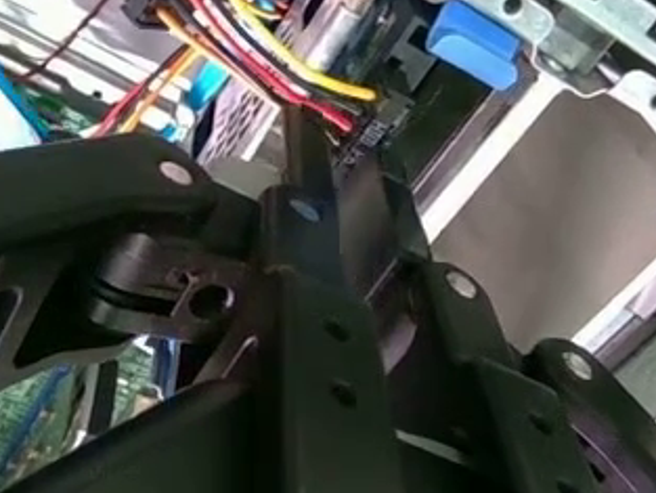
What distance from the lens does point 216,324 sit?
0.117 meters

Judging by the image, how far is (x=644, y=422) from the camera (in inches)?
4.63

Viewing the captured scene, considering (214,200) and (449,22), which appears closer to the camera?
(214,200)

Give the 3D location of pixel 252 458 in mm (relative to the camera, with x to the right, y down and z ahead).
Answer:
(-7, 20, 81)

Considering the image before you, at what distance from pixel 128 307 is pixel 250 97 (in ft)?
0.337

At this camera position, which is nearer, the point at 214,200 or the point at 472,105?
the point at 214,200

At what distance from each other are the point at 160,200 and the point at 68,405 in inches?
10.33

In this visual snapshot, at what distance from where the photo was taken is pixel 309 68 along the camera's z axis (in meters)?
0.158

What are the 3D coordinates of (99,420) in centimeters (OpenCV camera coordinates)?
(-8.9, 6.8, 32.0)

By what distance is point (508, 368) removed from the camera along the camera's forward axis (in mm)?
108

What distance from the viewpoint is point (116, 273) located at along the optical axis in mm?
107

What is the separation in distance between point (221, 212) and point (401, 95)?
0.181ft

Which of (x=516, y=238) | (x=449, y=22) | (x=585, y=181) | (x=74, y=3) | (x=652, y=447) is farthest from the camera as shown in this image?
(x=74, y=3)

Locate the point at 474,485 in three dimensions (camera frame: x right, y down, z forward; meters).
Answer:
(0.016, 0.026, 0.092)

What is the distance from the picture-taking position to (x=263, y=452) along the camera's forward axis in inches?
3.13

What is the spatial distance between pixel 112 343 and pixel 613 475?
0.226 feet

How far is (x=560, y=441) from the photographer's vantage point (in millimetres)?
96

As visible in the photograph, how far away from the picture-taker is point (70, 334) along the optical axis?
0.109 metres

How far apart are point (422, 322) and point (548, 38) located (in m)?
0.066

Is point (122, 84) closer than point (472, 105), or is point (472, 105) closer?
point (472, 105)

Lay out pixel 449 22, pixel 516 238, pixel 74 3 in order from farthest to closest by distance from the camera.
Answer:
pixel 74 3 > pixel 516 238 > pixel 449 22

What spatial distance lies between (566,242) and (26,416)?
278 mm

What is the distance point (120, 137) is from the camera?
0.367ft
